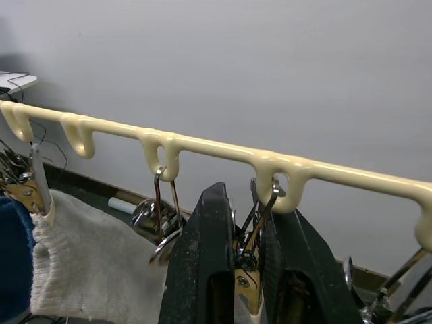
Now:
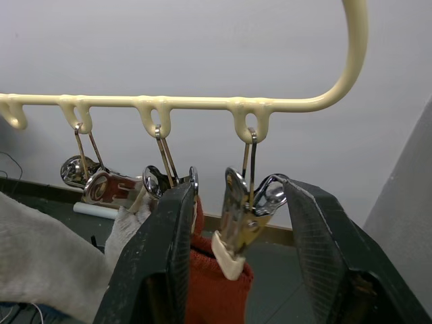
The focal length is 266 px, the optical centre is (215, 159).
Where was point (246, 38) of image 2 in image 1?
[304, 52]
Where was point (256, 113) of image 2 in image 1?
moved
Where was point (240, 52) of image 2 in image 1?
[296, 66]
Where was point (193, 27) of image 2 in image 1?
[250, 37]
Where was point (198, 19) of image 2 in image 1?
[256, 29]
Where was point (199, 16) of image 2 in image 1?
[257, 26]
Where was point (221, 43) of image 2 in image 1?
[276, 55]
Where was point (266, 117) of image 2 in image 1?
moved
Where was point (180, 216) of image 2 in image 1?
on the gripper
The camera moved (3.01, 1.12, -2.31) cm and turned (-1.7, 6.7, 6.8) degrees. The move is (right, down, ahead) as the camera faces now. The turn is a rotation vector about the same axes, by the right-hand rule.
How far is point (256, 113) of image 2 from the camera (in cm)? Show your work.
In image 1: it moved, so can't triangulate
Estimated depth ≈ 12.7 cm
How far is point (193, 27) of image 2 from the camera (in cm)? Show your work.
In image 1: (250, 37)
Lens distortion: small
With the camera's turn undone = (250, 37) rotated by (1.7, -6.7, -6.8) degrees = (204, 27)
Shift in x = 204 − 193 = 11 px
Pixels from centre = 204 − 215 = -11 px
Depth = (focal length × move right − pixels from centre × move ahead) / shift = (266 × 3.01 − (-11) × (-2.31)) / 11 = (800.66 − 25.41) / 11 = 775.25 / 11 = 70.5 cm
